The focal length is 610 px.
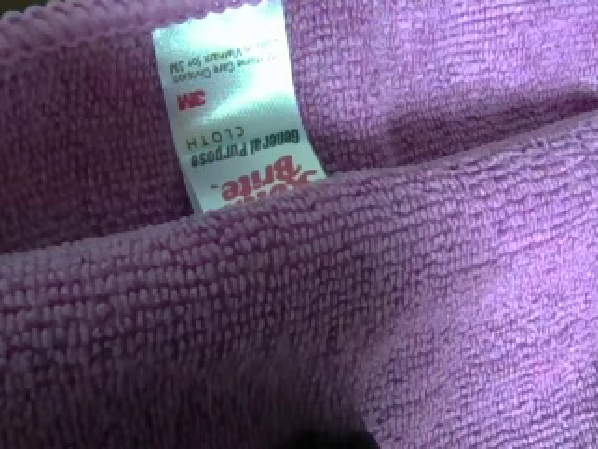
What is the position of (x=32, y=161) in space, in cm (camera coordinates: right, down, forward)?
(-3.6, -0.9, 8.5)

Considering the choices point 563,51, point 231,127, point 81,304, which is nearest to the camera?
point 81,304

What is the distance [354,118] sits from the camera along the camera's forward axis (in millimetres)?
104

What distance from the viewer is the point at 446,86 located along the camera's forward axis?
0.11 m

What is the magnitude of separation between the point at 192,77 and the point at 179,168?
14mm

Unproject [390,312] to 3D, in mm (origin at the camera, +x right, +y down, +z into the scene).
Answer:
(13, 13, 86)

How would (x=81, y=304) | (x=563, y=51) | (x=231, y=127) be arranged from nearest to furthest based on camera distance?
(x=81, y=304) < (x=231, y=127) < (x=563, y=51)

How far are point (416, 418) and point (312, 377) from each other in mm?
22

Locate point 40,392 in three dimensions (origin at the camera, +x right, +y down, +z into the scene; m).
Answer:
(-0.030, 0.019, 0.070)

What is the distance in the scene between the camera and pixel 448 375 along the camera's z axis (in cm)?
9.5

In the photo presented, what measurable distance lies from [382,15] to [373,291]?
5.2 cm

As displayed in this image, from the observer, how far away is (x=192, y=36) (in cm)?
9.3

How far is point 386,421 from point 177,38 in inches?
2.60

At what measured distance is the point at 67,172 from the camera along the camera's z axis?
87mm

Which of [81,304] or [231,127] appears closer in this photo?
[81,304]

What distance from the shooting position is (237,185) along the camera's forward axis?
0.311 ft

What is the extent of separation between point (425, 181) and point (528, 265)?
0.079ft

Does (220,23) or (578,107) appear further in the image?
(578,107)

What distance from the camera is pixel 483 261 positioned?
0.09 metres

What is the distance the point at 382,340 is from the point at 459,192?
0.03 m

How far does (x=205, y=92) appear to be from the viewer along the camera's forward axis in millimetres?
93

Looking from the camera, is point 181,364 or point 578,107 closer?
point 181,364

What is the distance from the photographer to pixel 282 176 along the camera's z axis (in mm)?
97
